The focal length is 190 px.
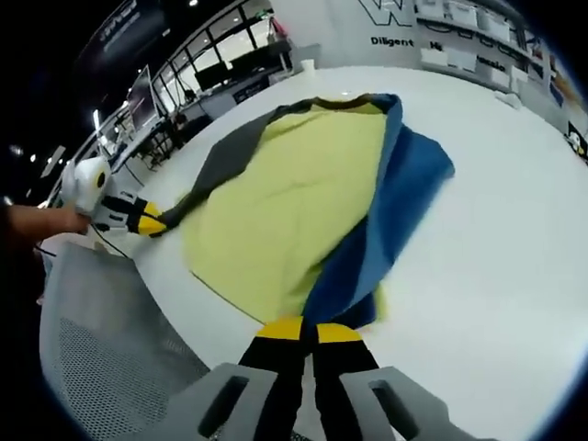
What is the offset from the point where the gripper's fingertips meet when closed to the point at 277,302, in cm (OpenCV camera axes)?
(-3.3, 0.2, 1.7)

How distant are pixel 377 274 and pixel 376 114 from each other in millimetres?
298

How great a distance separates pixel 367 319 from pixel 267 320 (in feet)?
0.245

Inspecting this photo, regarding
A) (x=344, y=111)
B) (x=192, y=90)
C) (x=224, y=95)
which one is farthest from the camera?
(x=192, y=90)

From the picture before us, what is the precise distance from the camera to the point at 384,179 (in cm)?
17.1

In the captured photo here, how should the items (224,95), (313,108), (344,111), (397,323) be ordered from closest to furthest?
(397,323) → (344,111) → (313,108) → (224,95)

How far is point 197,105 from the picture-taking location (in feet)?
6.136

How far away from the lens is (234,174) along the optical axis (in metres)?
0.270

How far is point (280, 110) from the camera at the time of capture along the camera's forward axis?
1.108 feet

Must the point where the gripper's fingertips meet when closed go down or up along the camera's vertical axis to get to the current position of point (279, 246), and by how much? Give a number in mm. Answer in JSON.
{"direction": "up", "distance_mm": 40}

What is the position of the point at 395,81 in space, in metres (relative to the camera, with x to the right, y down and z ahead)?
(0.293, -0.482, 0.442)

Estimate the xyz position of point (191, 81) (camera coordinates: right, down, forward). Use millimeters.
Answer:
(-2963, -3877, 3290)

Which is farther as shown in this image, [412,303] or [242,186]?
[242,186]

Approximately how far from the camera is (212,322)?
0.147 meters

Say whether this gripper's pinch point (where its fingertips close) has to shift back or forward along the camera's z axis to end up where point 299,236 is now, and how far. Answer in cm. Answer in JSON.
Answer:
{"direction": "forward", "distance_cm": 4.9}

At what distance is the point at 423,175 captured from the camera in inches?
6.61

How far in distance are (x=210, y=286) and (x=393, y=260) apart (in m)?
0.168

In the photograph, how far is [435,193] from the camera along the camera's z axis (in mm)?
167

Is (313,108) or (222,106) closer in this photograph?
(313,108)

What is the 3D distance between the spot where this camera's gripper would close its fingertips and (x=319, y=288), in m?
0.015

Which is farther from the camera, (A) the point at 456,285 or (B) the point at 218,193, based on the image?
(B) the point at 218,193

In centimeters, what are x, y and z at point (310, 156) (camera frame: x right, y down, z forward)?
(0.7, -9.8, 24.9)

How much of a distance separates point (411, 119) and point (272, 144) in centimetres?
25.0

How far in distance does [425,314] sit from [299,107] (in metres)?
0.416

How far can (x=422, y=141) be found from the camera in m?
0.193

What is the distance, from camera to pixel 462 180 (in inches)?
6.62

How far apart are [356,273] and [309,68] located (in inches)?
40.39
